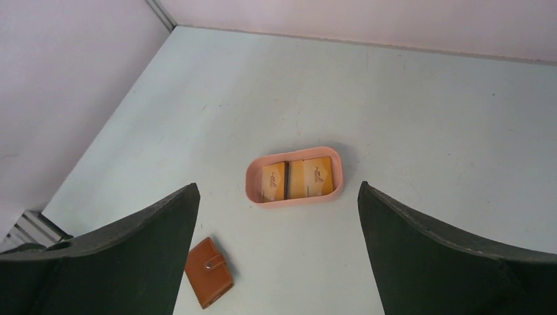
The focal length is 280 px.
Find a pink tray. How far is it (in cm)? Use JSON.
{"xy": [316, 152], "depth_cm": 56.3}
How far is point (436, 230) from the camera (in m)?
0.09
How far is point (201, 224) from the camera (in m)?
0.60
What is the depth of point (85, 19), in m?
0.78
